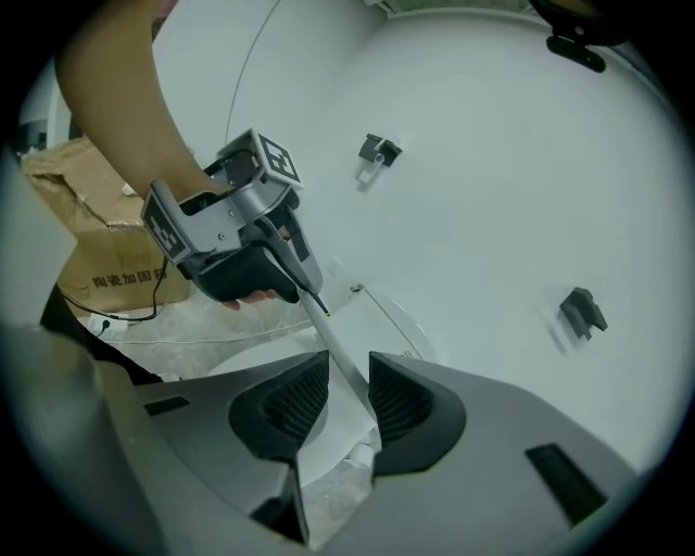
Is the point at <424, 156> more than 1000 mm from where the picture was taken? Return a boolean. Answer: false
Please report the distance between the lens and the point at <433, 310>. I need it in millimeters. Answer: 648 mm
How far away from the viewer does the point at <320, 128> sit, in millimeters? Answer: 1070 mm
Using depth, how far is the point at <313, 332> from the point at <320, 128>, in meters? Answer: 1.501 m
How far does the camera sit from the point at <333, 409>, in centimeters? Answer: 33.5 cm
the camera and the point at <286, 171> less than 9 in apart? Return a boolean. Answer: true
